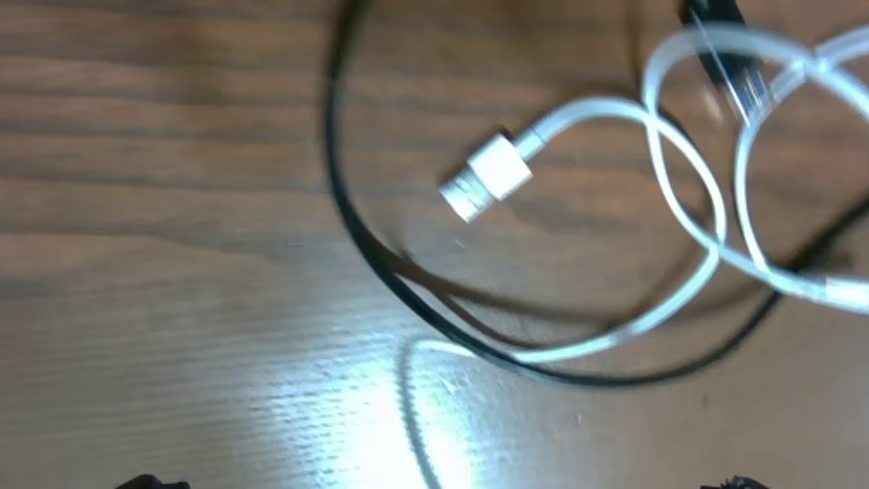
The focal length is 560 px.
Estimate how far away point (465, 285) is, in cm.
19.0
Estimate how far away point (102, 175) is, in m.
0.161
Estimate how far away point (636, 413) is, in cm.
22.0
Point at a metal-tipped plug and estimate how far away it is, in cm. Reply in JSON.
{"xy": [494, 173], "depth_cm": 17.7}
